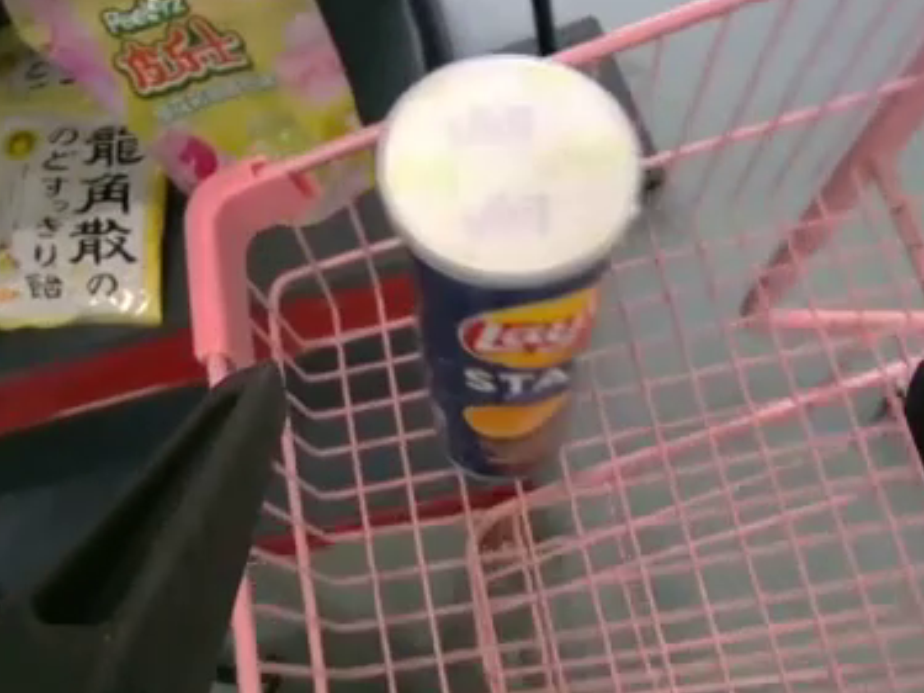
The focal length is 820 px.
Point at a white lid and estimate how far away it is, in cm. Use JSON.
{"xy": [508, 144], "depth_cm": 20.4}
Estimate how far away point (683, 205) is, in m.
1.108
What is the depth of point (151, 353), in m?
0.542
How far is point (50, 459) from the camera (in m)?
0.940
